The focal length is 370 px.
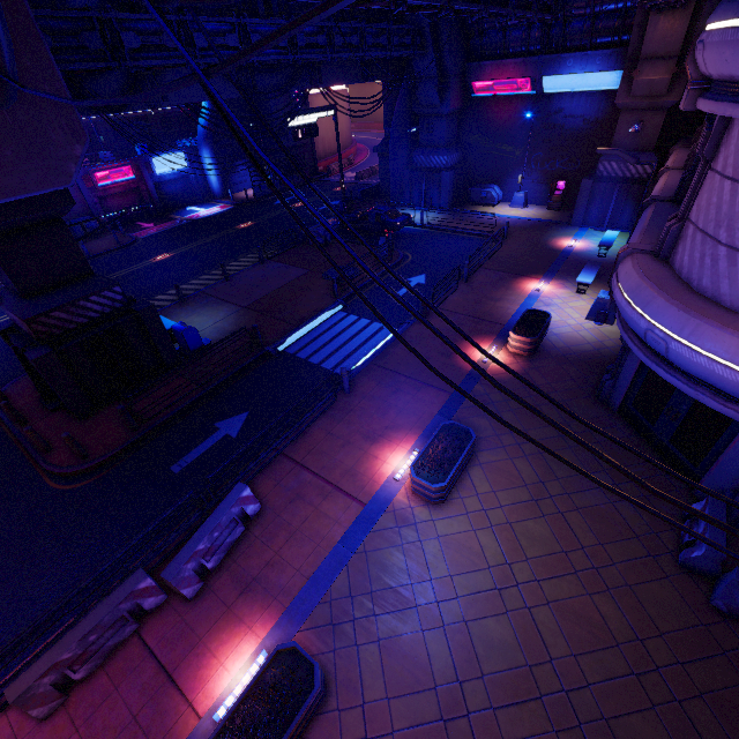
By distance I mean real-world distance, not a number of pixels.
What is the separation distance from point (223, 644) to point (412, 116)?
3221cm

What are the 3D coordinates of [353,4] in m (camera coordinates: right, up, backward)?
(-0.35, 8.23, -8.32)

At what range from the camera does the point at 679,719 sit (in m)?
6.12

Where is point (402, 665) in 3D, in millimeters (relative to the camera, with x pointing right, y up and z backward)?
(620, -5580, -6961)

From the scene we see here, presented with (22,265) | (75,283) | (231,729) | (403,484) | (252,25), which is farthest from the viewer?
(252,25)

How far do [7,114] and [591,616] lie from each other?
48.1ft

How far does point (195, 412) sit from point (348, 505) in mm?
6932

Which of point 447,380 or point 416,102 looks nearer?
point 447,380

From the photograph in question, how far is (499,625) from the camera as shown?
7.34m

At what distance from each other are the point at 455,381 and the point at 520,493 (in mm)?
4604

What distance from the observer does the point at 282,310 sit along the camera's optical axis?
18.2 m

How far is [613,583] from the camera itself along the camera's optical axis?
7.76 metres

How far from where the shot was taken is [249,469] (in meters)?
10.4

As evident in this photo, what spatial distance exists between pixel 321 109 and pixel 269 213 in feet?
32.6

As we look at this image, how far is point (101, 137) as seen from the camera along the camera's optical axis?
3088 cm

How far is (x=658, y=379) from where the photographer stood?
9797 millimetres

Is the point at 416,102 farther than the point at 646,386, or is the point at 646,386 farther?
the point at 416,102

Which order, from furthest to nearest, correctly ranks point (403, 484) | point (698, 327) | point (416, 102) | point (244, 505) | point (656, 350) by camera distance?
point (416, 102)
point (403, 484)
point (244, 505)
point (656, 350)
point (698, 327)

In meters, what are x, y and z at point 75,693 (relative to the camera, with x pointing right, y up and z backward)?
(-5.58, -6.15, -7.01)

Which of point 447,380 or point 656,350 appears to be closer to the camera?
point 447,380

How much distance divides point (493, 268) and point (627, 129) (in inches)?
439

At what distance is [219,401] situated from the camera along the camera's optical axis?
1355cm

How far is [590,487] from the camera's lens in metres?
9.52
